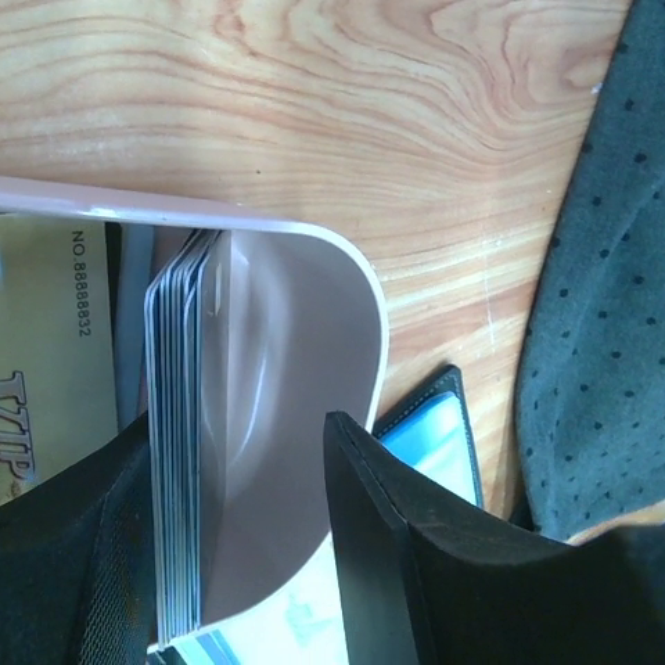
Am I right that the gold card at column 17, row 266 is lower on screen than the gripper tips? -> Nope.
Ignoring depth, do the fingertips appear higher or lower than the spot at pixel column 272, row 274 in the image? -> In the image, the fingertips appear lower than the spot at pixel column 272, row 274.
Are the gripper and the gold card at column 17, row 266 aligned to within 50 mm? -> Nope.
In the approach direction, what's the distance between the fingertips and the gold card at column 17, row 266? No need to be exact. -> The gold card at column 17, row 266: 7 mm.
